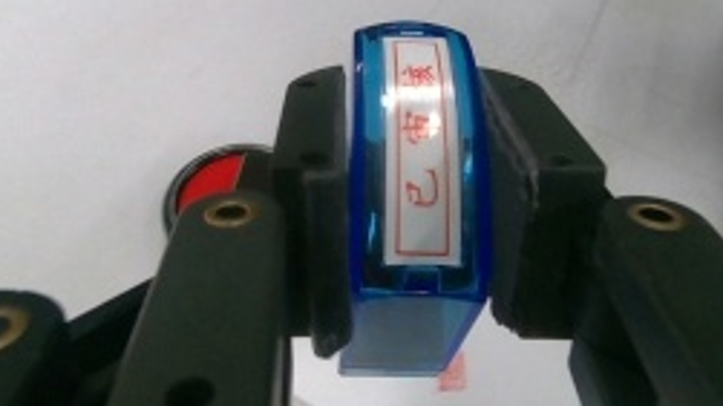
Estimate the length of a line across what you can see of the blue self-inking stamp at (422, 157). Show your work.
Actual span ~ 6.7 cm
Edge pixels: (413, 372), (428, 24)
Span in pixels = sqrt((428 - 413)**2 + (372 - 24)**2) = 348 px
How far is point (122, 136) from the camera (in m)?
0.295
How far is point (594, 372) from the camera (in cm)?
8.1
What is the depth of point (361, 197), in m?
0.099
